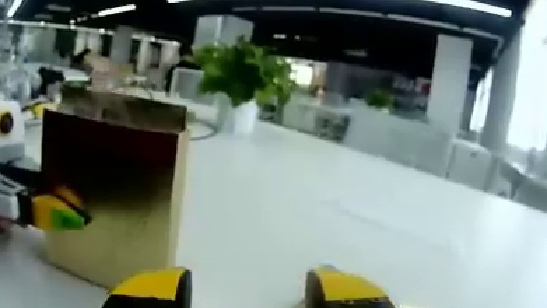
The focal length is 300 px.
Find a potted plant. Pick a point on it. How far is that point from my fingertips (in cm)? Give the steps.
Where the fingertips would meet: pixel (268, 259), depth ~ 12.8 cm
Potted plant: pixel (251, 77), depth ~ 92.9 cm
Ahead = object depth - fingertip depth = 92.9 - 12.8 = 80.1 cm
Right of the fingertips ~ 1.3 cm
Down from the fingertips ~ -24.6 cm
Total distance = sqrt(ahead**2 + right**2 + down**2) = sqrt(80.1**2 + 1.3**2 + (-24.6)**2) = 83.8 cm
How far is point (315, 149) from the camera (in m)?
1.009
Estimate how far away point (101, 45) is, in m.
5.394
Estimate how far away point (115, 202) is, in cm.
20.3
